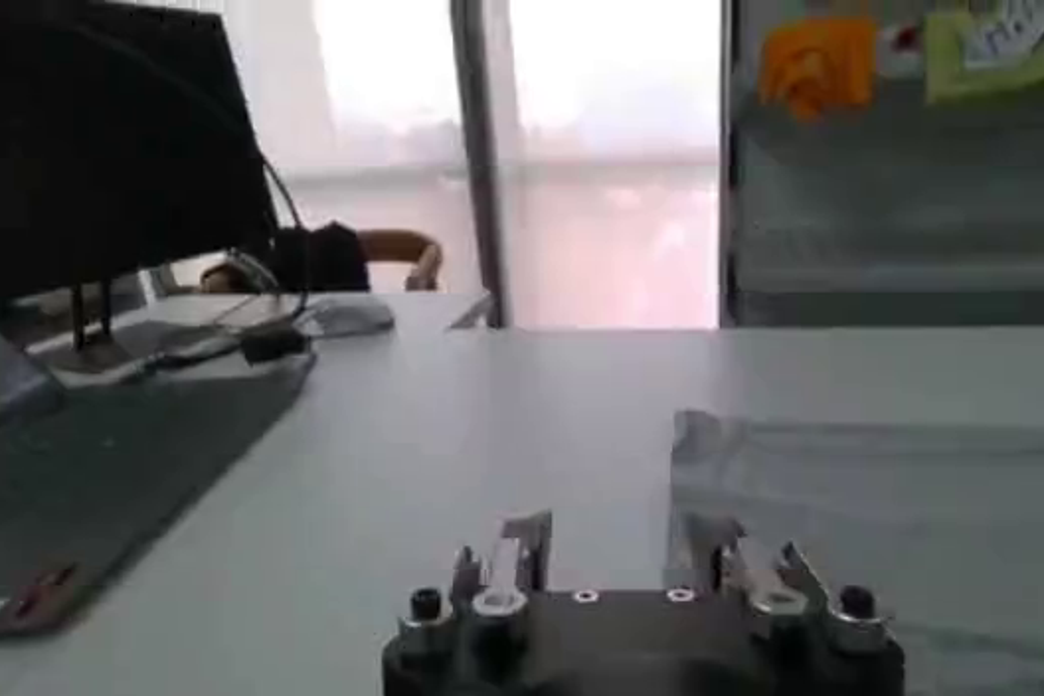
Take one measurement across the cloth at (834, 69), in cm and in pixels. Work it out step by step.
Physical size ≈ 18.2 cm
Edge pixels: (762, 69), (874, 69)
Size in the image = 874 − 762 = 112 px
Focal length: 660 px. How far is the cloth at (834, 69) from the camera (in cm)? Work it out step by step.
Depth = focal length × physical size ÷ size in the image = 660 × 18.2 ÷ 112 = 107.2 cm
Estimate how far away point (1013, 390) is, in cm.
54.1
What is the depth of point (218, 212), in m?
0.931
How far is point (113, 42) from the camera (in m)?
0.767
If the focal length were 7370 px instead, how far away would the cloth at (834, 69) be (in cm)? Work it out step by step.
Depth = focal length × physical size ÷ size in the image = 7370 × 18.2 ÷ 112 = 1197.6 cm
